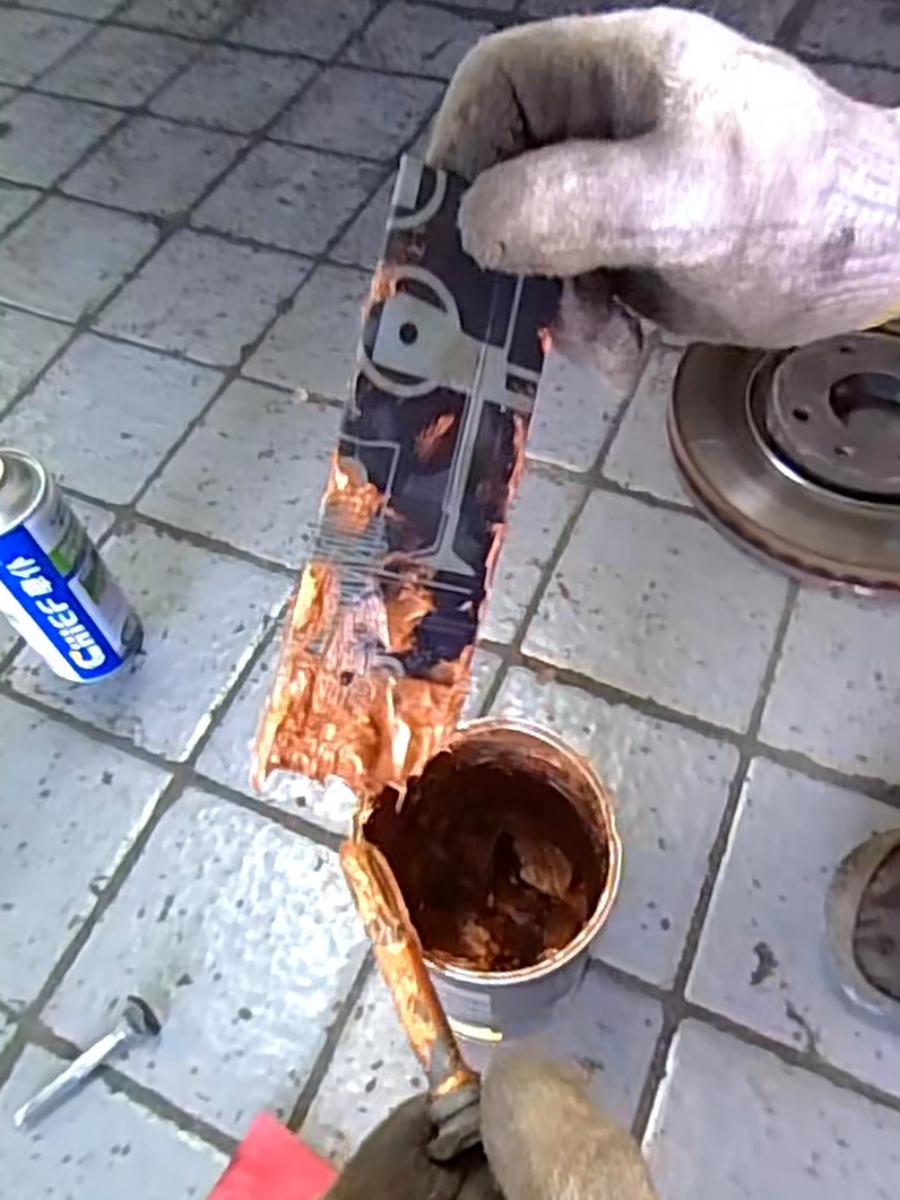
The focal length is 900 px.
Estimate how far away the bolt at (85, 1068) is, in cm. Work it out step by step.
Edges: (145, 1000), (19, 1129)
True size ≈ 9.3 cm
Size in pixels = sqrt((145 - 19)^2 + (1129 - 1000)^2) = 180 px
Depth = focal length * true size / size in pixels = 900 * 9.3 / 180 = 46.5 cm
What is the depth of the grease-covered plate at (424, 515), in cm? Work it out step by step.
Edges: (461, 177), (314, 780)
True size ≈ 16.8 cm
Size in pixels = sqrt((461 - 314)^2 + (780 - 177)^2) = 621 px
Depth = focal length * true size / size in pixels = 900 * 16.8 / 621 = 24.3 cm
